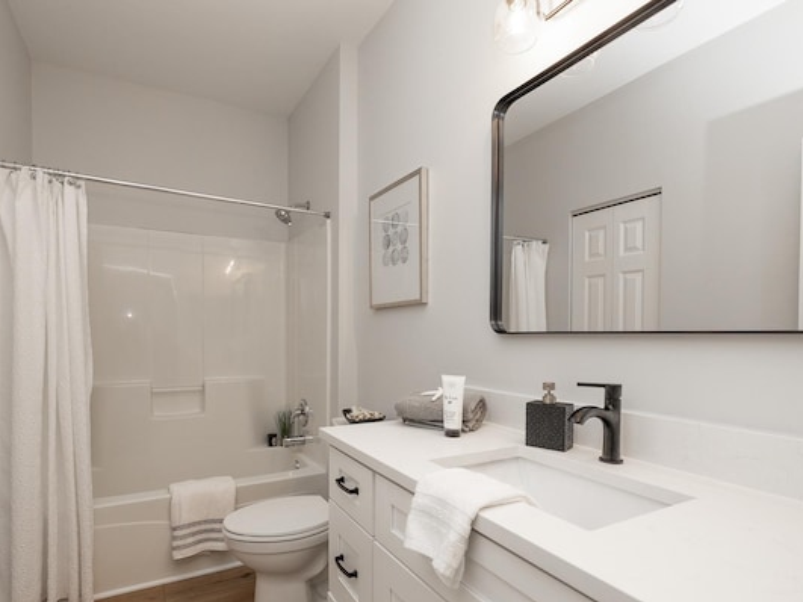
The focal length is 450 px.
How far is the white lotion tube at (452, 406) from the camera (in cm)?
126.1
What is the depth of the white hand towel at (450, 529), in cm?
77.7
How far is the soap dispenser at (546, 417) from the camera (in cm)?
110.6
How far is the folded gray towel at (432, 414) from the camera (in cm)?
136.9
